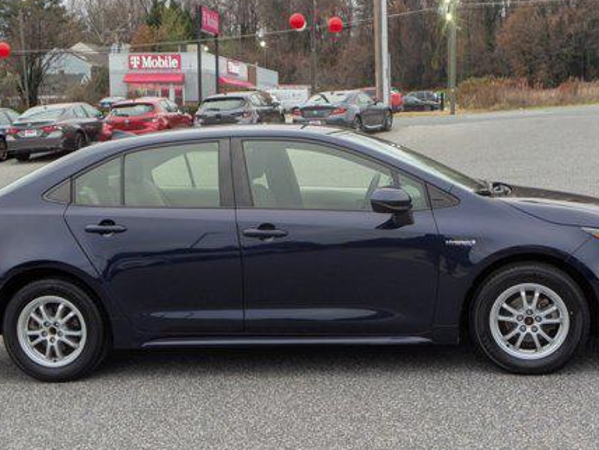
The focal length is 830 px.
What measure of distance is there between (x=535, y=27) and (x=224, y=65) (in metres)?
28.0

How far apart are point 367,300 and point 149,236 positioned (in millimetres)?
1366

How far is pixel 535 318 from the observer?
479cm

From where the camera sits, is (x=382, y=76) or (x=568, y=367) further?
(x=382, y=76)

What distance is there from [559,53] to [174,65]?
109 ft

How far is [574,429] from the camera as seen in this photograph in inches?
159

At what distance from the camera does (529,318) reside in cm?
480

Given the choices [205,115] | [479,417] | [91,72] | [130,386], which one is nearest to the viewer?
[479,417]

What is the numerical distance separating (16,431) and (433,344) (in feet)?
7.78

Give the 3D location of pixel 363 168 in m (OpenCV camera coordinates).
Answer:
(0.39, -0.34, 5.06)

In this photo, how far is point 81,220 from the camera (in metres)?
5.09

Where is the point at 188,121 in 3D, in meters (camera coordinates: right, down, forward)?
(-3.24, -3.01, 24.19)

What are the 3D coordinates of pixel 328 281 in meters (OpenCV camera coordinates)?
(0.17, 0.33, 4.87)

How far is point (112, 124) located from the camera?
71.4 feet

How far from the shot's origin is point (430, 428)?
4.14 m

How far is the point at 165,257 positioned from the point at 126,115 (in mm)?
17876

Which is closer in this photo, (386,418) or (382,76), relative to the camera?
(386,418)

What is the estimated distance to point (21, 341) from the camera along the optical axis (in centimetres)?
510

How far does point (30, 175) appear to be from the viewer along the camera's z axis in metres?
5.43

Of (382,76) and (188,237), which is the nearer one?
(188,237)

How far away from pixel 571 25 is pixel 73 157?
72.3 m

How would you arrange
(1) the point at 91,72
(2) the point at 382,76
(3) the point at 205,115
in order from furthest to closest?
(1) the point at 91,72 → (2) the point at 382,76 → (3) the point at 205,115

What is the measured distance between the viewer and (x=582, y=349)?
16.9 ft
